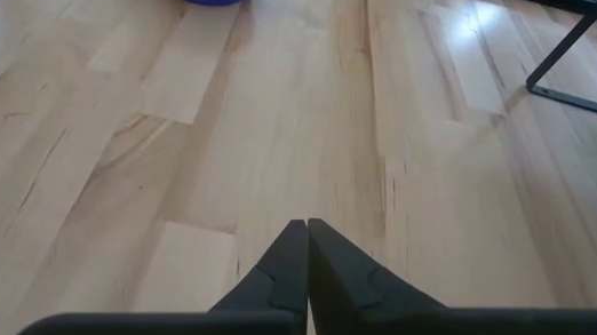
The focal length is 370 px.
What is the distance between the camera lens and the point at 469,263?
24.3 centimetres

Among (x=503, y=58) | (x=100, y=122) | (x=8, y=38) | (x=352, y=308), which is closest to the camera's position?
(x=352, y=308)

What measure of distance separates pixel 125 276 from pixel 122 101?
0.132m

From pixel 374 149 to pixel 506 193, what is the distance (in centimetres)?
10.6

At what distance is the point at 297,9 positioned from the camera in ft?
1.310

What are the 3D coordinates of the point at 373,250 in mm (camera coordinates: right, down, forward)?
(46, 51, 231)

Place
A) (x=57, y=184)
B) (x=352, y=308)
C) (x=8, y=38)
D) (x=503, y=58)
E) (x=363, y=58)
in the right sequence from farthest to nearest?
(x=503, y=58) > (x=363, y=58) > (x=8, y=38) > (x=57, y=184) > (x=352, y=308)

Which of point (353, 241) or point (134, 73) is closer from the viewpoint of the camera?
point (353, 241)

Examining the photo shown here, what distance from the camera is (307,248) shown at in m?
0.083

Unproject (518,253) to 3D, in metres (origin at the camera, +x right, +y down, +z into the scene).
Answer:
(0.148, 0.058, 0.259)

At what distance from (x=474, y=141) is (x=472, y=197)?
0.065m

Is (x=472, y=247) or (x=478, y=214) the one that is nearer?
(x=472, y=247)

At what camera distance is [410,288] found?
6.7cm

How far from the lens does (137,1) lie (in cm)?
34.0

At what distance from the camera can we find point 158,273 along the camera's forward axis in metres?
0.188

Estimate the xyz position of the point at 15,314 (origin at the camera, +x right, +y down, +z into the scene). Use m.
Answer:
(-0.130, 0.068, 0.160)

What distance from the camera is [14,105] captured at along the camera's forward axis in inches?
9.10

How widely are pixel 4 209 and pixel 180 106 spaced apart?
0.126 m

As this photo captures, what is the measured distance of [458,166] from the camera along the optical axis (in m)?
0.300

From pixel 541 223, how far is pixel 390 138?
0.125 metres

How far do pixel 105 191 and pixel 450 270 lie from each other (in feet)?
0.702

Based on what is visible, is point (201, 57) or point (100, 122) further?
point (201, 57)

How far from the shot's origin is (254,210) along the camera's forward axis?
0.227m
